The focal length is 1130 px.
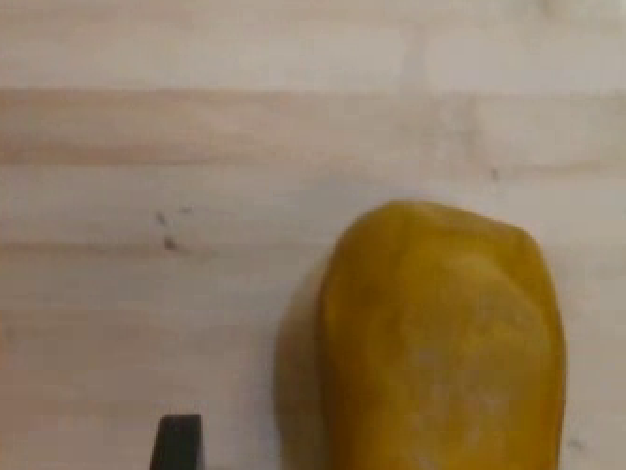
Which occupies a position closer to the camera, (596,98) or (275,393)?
(275,393)

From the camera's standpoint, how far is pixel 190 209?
1.052 ft

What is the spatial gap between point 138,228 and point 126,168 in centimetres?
1.9

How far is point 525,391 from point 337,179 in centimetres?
9.1

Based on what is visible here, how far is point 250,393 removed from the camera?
303 millimetres

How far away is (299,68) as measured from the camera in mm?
340

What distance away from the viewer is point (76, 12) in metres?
0.34

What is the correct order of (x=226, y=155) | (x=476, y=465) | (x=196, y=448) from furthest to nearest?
(x=226, y=155) → (x=476, y=465) → (x=196, y=448)

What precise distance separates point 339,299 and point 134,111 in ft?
0.31

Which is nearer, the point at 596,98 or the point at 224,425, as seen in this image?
the point at 224,425

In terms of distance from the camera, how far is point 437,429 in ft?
0.85

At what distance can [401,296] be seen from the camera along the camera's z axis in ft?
0.88

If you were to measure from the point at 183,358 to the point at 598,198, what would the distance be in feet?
0.42

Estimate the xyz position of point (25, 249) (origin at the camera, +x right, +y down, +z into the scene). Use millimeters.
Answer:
(-80, 4, 312)

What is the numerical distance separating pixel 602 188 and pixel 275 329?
104mm

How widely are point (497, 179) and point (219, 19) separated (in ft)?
0.32

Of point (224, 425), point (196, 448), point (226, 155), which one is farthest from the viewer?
point (226, 155)

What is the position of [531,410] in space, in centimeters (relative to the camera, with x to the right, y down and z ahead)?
(5.0, 4.1, 26.6)

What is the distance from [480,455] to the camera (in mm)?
259

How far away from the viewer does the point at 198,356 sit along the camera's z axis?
305 millimetres

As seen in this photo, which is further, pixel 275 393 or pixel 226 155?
pixel 226 155

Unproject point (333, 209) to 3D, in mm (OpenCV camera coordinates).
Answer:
(6, -7, 324)

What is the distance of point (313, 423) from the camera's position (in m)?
0.30
